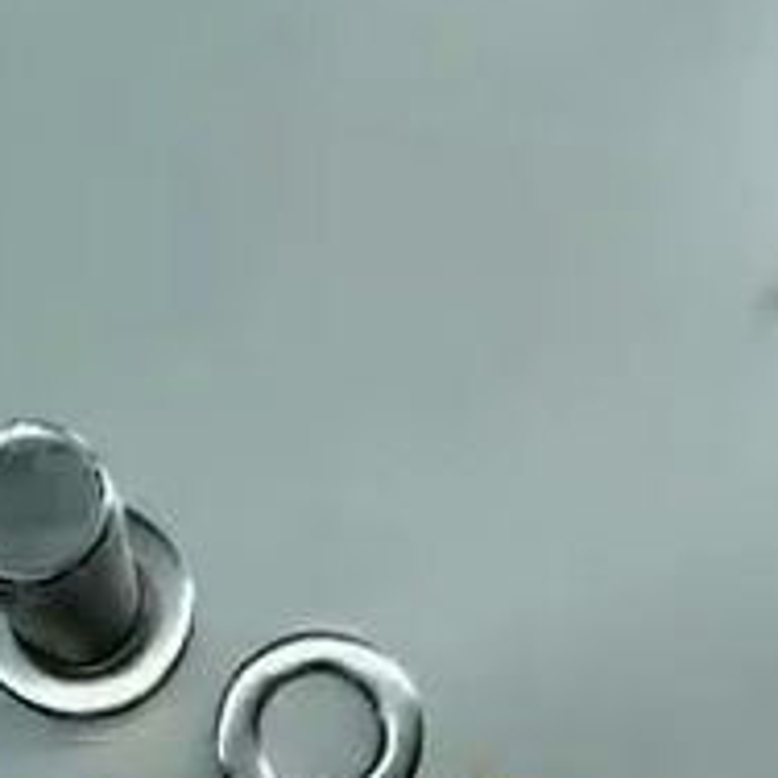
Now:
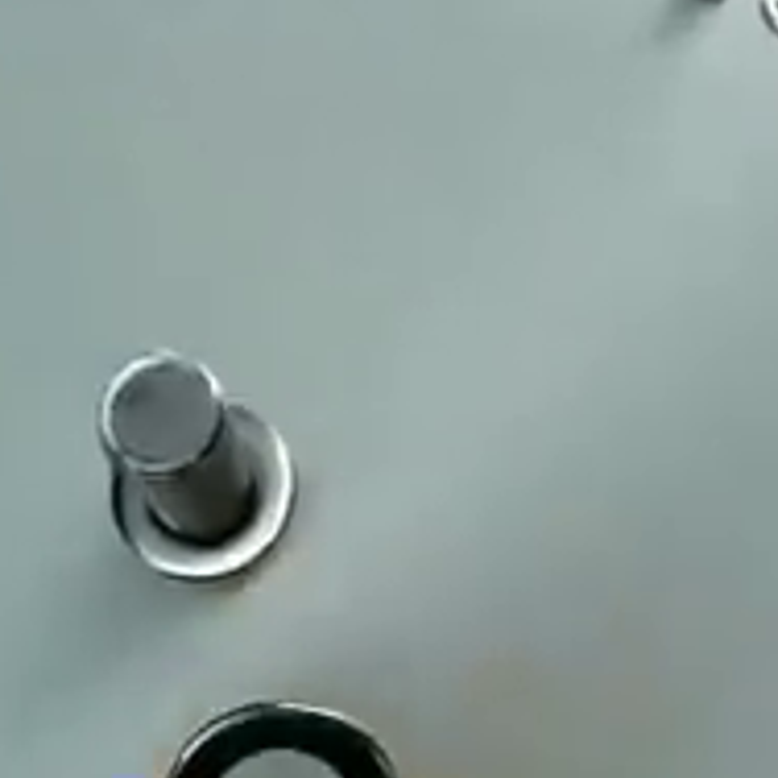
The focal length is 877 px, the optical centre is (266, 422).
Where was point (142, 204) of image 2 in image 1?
[158, 270]
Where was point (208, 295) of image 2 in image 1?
[186, 395]
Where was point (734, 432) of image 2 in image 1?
[710, 753]
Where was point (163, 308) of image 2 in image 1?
[132, 389]
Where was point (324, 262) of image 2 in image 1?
[327, 408]
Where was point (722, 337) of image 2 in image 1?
[733, 643]
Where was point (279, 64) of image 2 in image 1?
[364, 178]
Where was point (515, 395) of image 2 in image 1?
[482, 632]
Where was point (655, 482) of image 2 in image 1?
out of view
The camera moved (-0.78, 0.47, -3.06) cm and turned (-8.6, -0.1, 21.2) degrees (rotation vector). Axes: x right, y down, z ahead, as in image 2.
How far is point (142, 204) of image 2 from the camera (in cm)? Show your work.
In image 1: (158, 270)
Lens distortion: small
Corrected for the turn = (158, 270) rotated by (8.6, 0.1, -21.2) degrees = (82, 185)
Disparity in x = 82 - 142 = -60 px
Pixels from centre = 82 - 266 = -184 px
Depth = (focal length · move right - pixels from centre · move ahead) / disparity = (877 · (-0.78) - (-184) · (-3.06)) / (-60) = (-684.06 - 563.04) / (-60) = -1247.1 / (-60) = 20.8 cm
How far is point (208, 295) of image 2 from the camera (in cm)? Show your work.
In image 1: (186, 395)
Lens distortion: small
Corrected for the turn = (186, 395) rotated by (8.6, 0.1, -21.2) degrees = (158, 296)
Disparity in x = 158 - 208 = -50 px
Pixels from centre = 158 - 266 = -108 px
Depth = (focal length · move right - pixels from centre · move ahead) / disparity = (877 · (-0.78) - (-108) · (-3.06)) / (-50) = (-684.06 - 330.48) / (-50) = -1014.54 / (-50) = 20.3 cm
